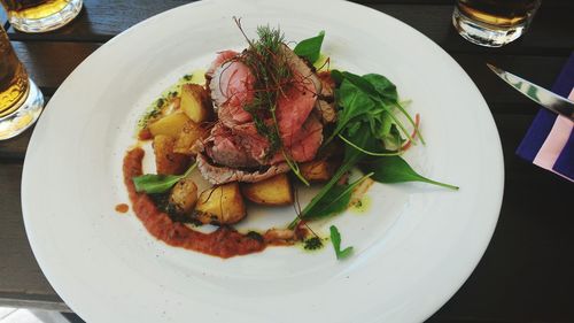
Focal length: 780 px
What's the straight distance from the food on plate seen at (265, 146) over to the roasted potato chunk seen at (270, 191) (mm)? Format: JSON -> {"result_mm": 28}
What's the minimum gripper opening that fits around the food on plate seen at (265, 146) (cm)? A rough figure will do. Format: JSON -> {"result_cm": 18}
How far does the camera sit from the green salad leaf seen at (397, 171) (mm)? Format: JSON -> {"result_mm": 470}
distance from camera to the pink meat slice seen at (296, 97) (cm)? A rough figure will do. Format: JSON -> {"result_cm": 49}
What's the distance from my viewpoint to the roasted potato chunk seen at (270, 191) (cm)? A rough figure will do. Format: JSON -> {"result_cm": 48}
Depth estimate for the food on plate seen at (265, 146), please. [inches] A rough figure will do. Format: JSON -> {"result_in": 19}
